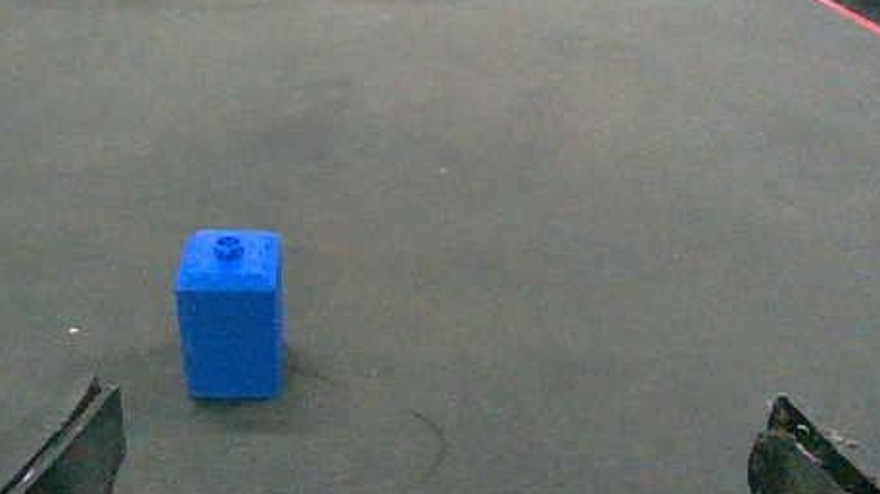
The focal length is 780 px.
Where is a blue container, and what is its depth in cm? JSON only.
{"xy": [231, 278], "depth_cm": 35.2}
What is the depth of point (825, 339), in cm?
44.7
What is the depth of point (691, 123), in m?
0.724
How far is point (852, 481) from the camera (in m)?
0.083
